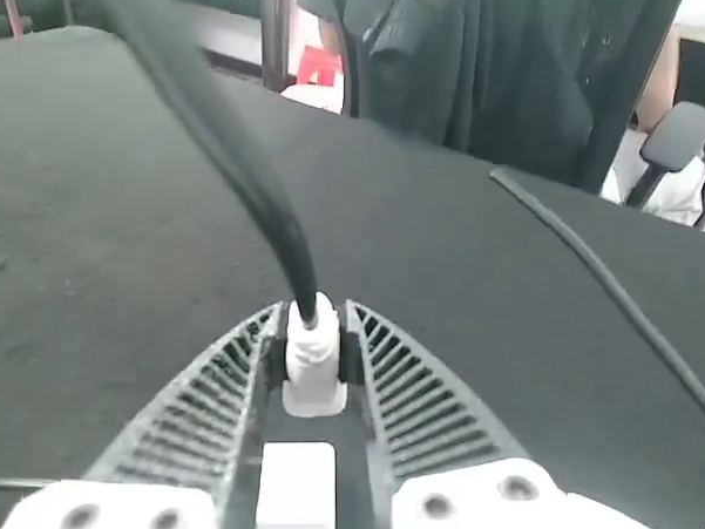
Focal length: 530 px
the surface at (x=182, y=243) distance to camera: 32.3 centimeters
farther item, the surface at (x=569, y=516) vs the surface at (x=88, y=143): the surface at (x=88, y=143)
farther from camera (the surface at (x=381, y=146) vs the surface at (x=645, y=198)): the surface at (x=645, y=198)
distance from camera to the surface at (x=421, y=183): 41.6 centimeters
the surface at (x=228, y=442) z distance from camera: 8.8 centimeters
